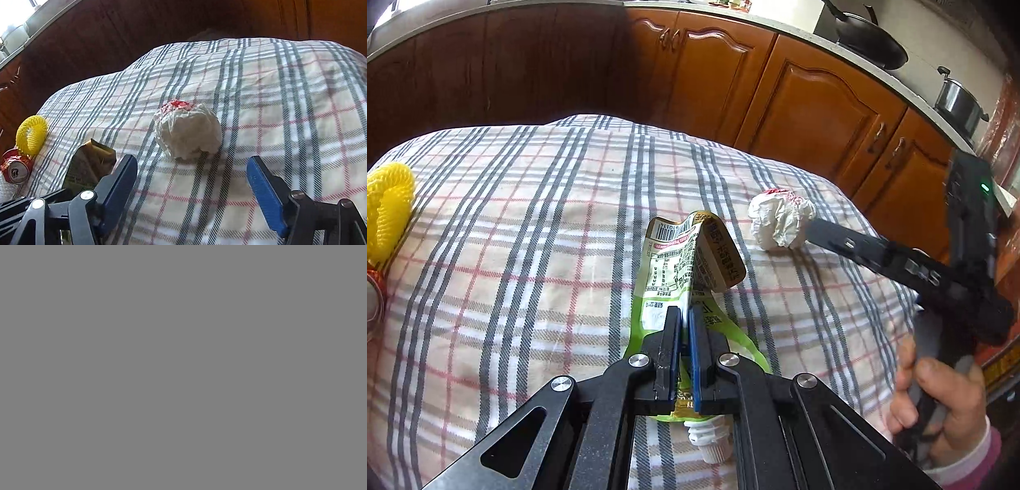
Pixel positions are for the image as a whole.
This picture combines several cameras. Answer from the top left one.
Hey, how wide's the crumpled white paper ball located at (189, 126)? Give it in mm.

about 57mm

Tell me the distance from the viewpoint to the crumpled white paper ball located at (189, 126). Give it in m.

about 0.150m

